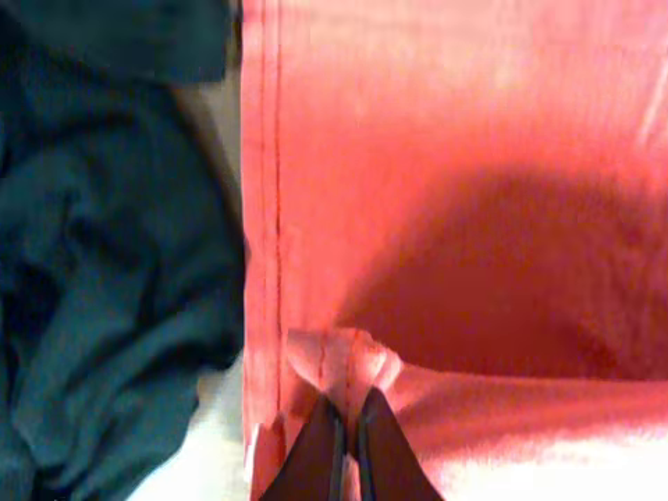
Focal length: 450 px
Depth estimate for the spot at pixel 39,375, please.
Estimated at 185 millimeters.
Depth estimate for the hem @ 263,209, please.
Estimated at 190 millimeters.
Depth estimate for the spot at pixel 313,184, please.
Estimated at 187 millimeters.
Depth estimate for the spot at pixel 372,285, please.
Estimated at 199 millimeters.
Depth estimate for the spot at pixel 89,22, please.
Estimated at 156 millimeters.
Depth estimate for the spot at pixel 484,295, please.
Estimated at 201 millimeters.
